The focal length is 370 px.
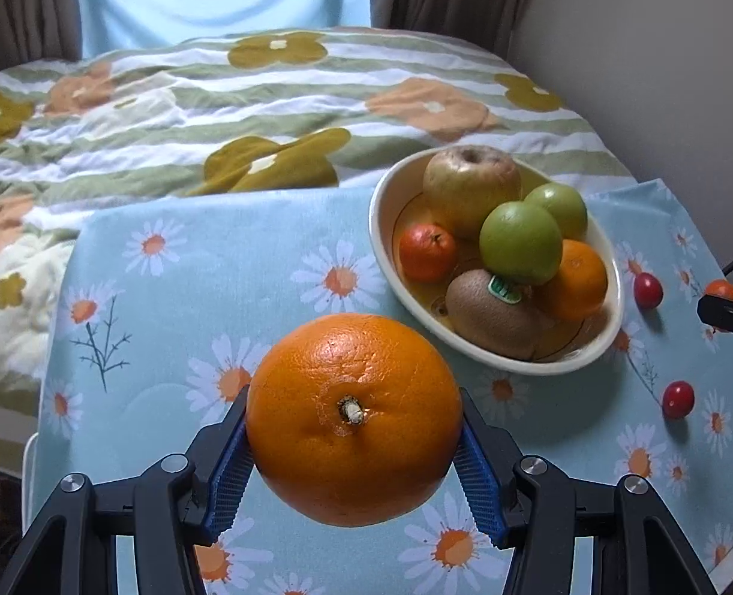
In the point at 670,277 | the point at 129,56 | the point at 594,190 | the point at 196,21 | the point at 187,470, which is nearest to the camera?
the point at 187,470

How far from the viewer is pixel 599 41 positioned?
0.747m

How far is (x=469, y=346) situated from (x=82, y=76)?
4.045 ft

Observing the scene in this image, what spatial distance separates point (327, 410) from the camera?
76 millimetres

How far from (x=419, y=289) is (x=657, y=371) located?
0.222 metres

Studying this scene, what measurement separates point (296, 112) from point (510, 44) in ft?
3.499

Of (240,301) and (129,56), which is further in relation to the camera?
(129,56)

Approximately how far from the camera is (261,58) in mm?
766

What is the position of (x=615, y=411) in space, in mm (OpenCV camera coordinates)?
(182, 83, 215)

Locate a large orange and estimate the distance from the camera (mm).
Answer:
(354, 420), 72 mm

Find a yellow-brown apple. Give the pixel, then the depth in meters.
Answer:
[471, 184], 0.221 meters

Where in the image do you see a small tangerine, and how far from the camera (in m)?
(427, 253), 0.224 m

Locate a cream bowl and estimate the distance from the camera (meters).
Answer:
(613, 316), 0.217 meters

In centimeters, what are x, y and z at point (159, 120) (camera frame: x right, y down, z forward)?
(-43.0, -37.1, 62.0)

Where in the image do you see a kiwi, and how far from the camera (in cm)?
(490,316), 19.6 cm

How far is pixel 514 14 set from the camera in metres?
1.013

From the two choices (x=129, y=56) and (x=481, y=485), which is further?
(x=129, y=56)

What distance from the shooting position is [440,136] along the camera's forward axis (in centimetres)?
64.8

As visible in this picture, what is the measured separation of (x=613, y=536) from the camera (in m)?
0.054

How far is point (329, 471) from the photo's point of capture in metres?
0.072

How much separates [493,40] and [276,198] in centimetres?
138.0

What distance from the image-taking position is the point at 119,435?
171 millimetres
